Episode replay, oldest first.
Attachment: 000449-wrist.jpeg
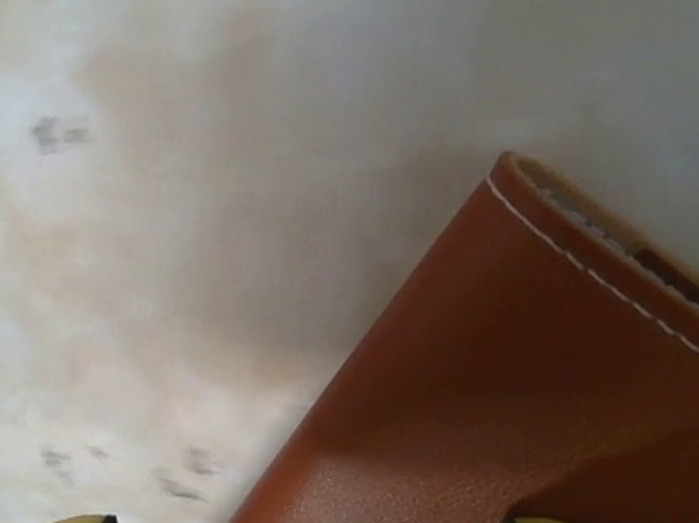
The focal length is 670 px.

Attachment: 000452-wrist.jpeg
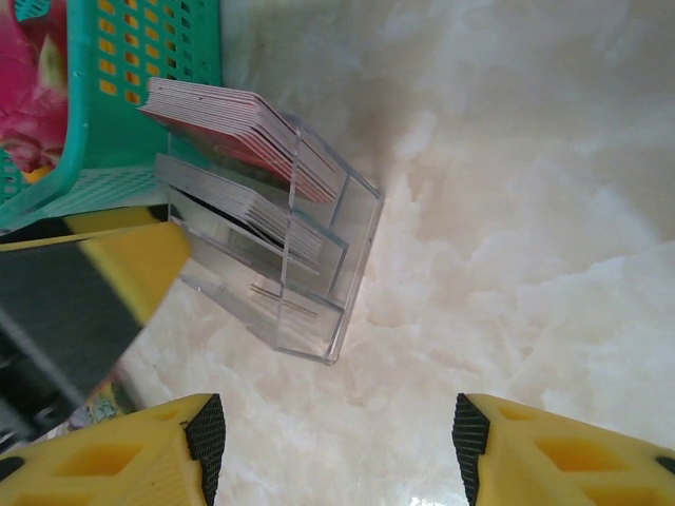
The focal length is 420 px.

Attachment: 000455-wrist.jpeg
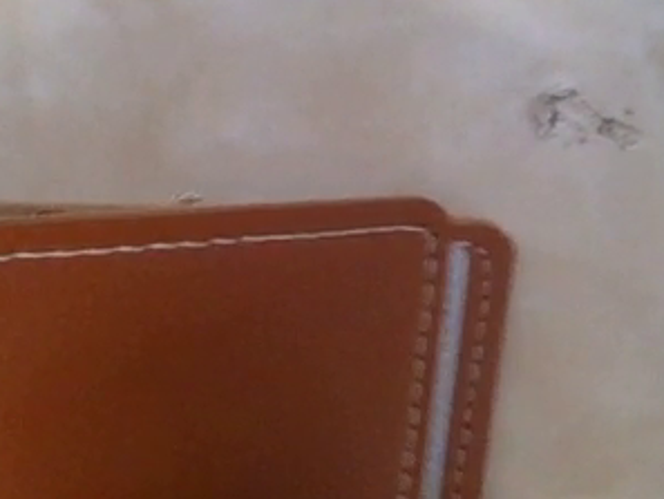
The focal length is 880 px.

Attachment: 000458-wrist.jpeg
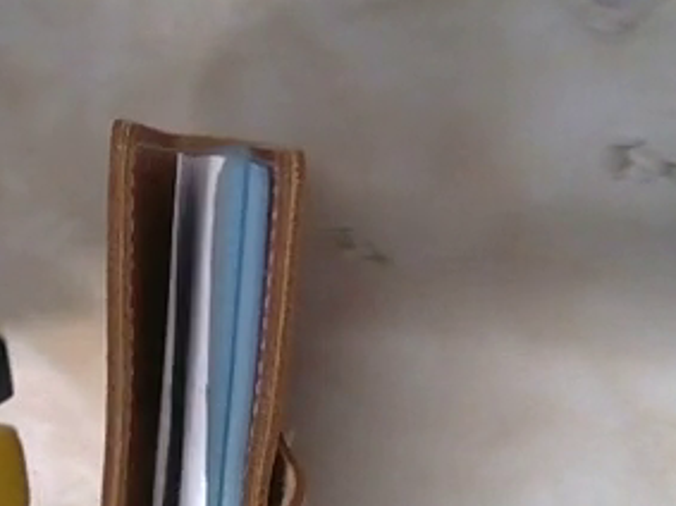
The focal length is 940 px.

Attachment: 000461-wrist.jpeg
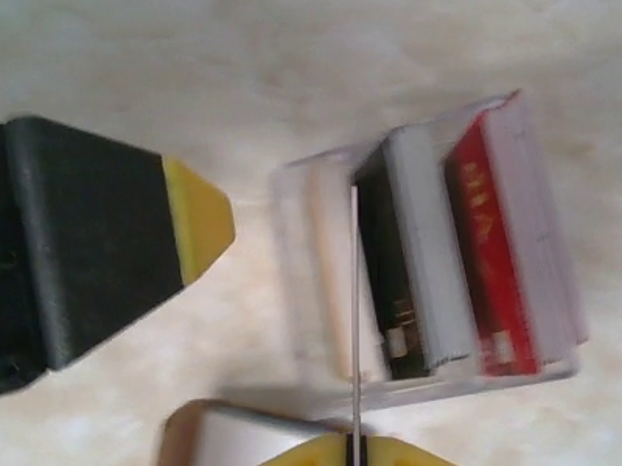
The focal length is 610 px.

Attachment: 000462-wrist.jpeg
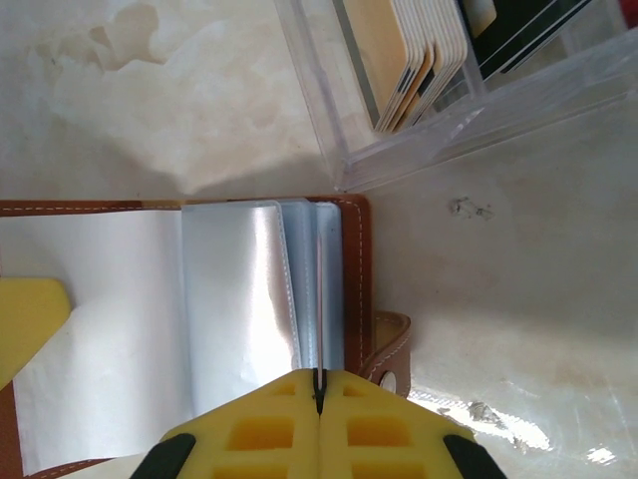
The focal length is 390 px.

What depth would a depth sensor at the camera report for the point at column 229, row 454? 58 mm
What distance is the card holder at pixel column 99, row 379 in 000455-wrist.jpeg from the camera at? 86 mm
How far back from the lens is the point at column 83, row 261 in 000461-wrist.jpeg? 149 mm
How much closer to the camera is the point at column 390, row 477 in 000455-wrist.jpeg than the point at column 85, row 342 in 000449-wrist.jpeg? 34 mm
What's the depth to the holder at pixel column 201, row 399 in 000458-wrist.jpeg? 134 mm
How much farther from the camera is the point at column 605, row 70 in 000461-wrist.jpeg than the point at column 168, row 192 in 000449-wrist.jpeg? 152 mm
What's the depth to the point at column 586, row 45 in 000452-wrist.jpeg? 149 mm
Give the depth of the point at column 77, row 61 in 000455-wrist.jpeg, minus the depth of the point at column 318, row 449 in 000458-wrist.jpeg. -59 mm
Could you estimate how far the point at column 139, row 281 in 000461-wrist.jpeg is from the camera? 156 mm
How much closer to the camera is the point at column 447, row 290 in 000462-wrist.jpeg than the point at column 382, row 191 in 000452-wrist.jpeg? 70 mm
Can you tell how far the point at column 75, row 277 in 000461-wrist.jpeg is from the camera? 147 mm
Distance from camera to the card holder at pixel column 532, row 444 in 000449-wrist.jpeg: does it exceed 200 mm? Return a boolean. False
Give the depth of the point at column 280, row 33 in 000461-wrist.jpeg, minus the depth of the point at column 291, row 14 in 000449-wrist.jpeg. 220 mm
